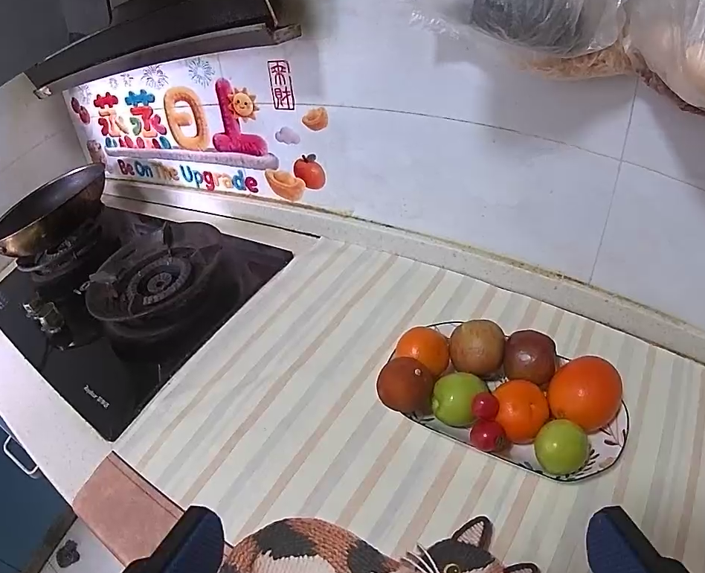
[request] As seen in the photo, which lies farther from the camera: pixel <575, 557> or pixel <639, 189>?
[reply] Pixel <639, 189>
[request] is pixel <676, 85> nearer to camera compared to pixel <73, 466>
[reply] Yep
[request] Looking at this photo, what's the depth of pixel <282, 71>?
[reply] About 62.4 centimeters
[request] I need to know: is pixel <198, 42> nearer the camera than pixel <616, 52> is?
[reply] Nope
